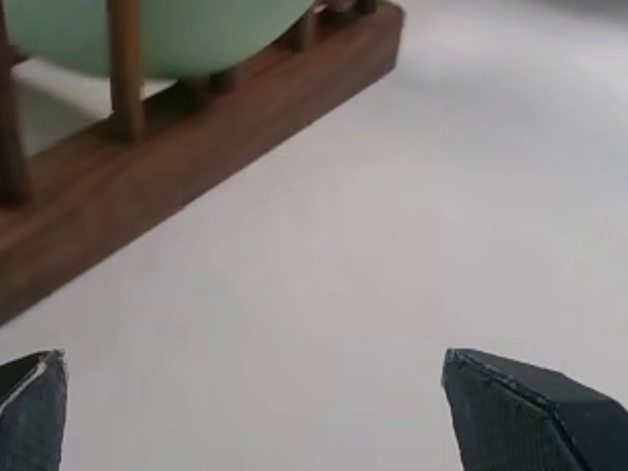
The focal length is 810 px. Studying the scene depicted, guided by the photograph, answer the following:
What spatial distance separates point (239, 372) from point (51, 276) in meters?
0.050

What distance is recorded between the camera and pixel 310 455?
5.79 inches

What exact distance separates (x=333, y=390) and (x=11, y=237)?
75 millimetres

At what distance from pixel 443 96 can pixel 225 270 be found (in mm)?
112

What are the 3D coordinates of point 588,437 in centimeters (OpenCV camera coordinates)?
(2.5, 1.9, 7.7)

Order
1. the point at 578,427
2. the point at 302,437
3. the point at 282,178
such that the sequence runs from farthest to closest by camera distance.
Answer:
the point at 282,178 → the point at 302,437 → the point at 578,427

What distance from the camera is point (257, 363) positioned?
16.7 cm

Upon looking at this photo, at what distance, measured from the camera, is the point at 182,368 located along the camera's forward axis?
0.538 feet

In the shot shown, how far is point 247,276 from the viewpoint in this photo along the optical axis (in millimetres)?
191

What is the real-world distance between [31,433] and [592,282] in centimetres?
14.8

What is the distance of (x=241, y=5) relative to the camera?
0.190 metres

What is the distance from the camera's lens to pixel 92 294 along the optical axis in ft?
0.592

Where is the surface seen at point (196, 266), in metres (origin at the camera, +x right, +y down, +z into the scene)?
(-0.028, 0.007, 0.192)

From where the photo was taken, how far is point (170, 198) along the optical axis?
0.206 m

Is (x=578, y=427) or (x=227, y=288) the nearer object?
(x=578, y=427)

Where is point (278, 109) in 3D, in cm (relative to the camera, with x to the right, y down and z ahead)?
(-1.1, -3.6, 23.5)

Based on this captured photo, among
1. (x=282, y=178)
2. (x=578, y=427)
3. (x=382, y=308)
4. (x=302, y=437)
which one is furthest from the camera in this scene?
(x=282, y=178)

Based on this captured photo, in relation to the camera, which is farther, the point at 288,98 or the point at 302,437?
the point at 288,98

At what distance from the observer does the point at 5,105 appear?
158mm

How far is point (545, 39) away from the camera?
313 millimetres

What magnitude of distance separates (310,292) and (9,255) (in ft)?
0.224
